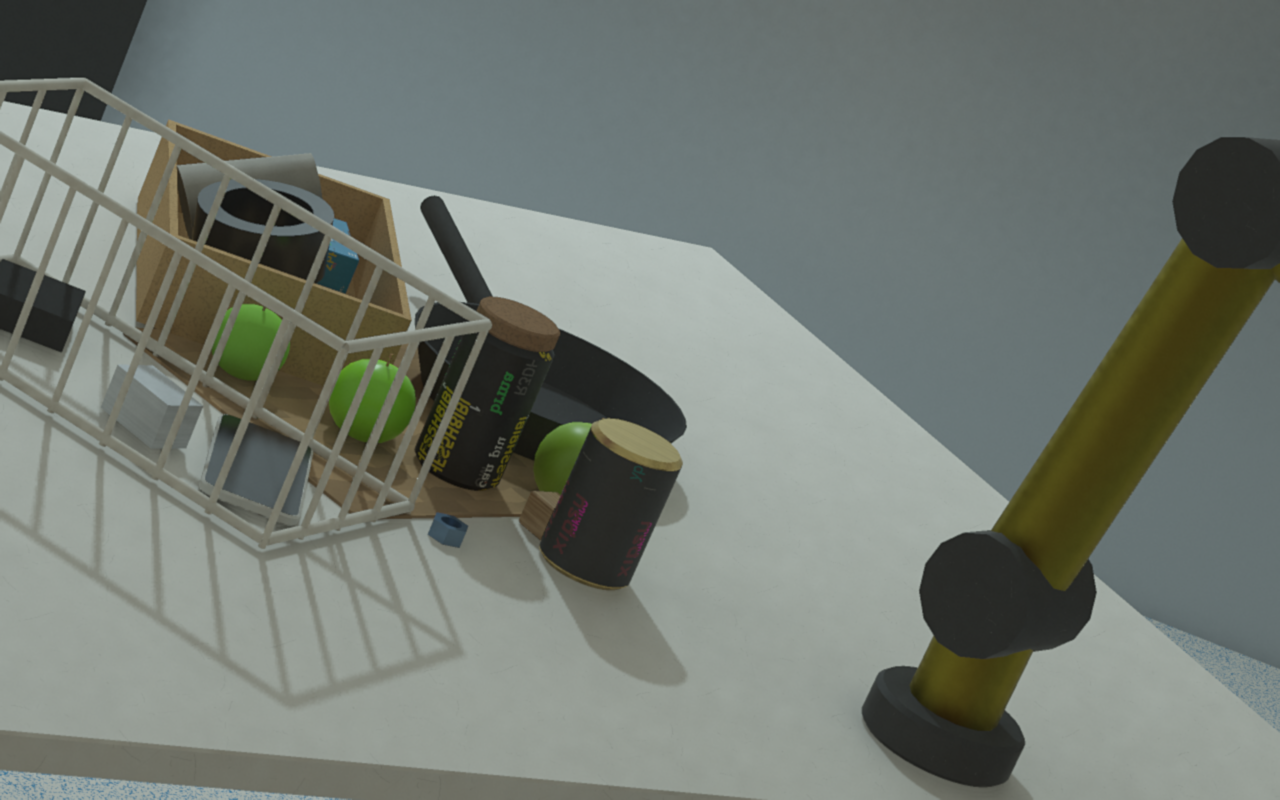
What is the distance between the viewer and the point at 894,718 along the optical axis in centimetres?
278.0

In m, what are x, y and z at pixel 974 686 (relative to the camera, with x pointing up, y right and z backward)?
(-0.208, 0.243, -2.777)

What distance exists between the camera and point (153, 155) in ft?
11.08

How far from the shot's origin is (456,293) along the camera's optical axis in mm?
3368

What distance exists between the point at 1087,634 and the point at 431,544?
0.68 m

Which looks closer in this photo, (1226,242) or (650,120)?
(1226,242)

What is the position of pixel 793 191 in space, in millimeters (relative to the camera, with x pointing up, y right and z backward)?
(310, 228, -5685)

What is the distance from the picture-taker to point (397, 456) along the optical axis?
9.060ft

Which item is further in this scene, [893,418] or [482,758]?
[893,418]

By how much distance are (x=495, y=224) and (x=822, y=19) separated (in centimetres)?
206.5

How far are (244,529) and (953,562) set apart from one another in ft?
1.68

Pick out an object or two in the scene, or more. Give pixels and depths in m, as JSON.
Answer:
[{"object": "jar", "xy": [490, 395], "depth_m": 2.885}, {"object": "phone", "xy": [256, 469], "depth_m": 2.756}]

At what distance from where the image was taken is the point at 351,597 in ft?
8.66

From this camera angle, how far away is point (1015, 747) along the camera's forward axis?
9.176 ft

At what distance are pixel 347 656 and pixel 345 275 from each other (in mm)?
610

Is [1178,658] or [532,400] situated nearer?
[532,400]

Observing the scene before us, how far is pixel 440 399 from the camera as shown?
290.9 cm

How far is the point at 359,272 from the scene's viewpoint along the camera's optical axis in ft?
10.65
